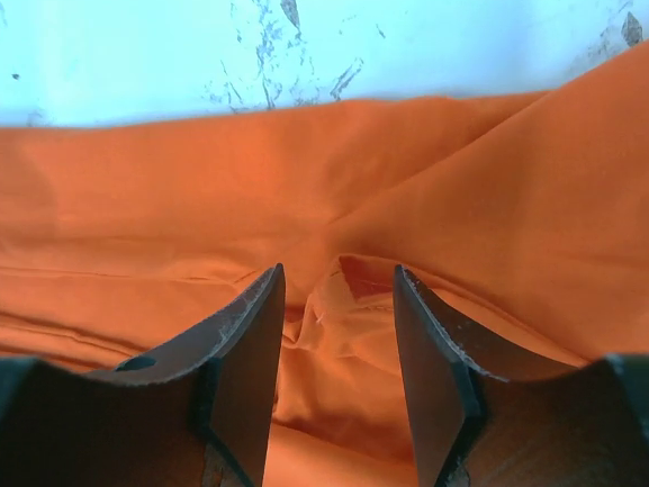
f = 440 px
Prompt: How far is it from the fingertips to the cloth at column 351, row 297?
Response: 0.6 in

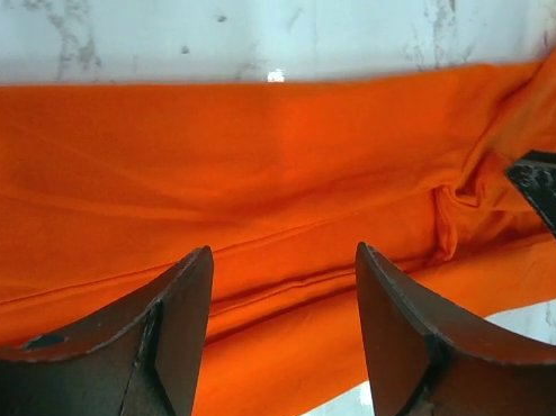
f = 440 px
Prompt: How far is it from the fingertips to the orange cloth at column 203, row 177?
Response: 2.8 in

